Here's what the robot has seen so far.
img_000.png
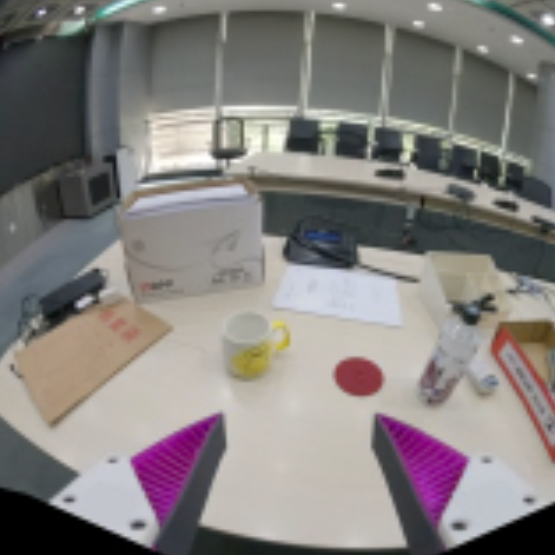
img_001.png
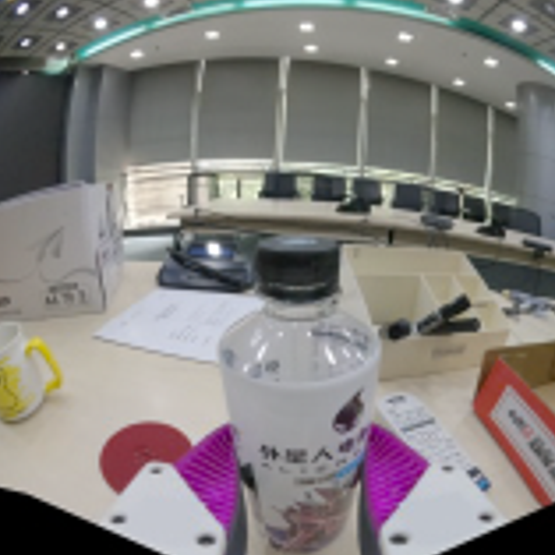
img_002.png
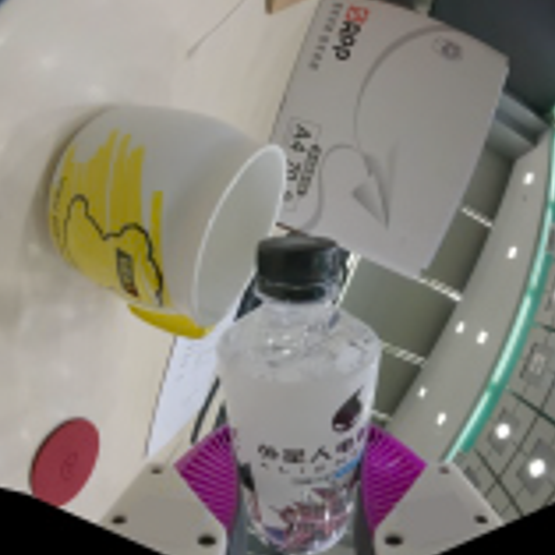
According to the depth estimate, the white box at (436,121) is 25.9 cm from the camera.
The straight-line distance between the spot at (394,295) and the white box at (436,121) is 499.6 cm.
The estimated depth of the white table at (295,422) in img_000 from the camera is 43.8 cm.
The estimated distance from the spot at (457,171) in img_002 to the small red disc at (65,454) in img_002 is 43.5 cm.
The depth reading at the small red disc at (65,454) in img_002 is 15.3 cm.
